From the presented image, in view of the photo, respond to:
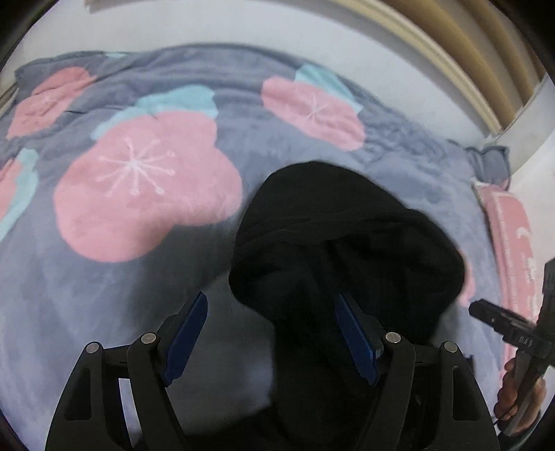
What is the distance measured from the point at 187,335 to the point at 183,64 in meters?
0.42

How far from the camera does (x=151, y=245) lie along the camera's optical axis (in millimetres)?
162

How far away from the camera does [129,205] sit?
0.17 metres

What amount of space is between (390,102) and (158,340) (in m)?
0.67

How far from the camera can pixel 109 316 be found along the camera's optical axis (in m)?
0.13

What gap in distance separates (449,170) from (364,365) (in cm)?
61.9

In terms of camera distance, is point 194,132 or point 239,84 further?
point 239,84

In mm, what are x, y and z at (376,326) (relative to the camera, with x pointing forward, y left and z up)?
(77, -43, -38)

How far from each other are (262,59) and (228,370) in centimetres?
48.7

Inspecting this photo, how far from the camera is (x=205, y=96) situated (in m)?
0.25

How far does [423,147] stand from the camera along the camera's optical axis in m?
0.41

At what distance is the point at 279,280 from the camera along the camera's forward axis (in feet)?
0.53

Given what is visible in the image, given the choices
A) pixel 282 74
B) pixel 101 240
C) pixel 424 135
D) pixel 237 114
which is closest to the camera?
pixel 101 240

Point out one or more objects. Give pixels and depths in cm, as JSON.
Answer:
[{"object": "grey-blue blanket", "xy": [104, 295], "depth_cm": 13.1}]

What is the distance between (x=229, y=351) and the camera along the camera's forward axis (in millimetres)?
149

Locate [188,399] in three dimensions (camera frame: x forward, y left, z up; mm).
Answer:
(121, 65, -125)

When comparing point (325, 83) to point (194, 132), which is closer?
point (194, 132)

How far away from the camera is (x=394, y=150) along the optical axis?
36.0 centimetres
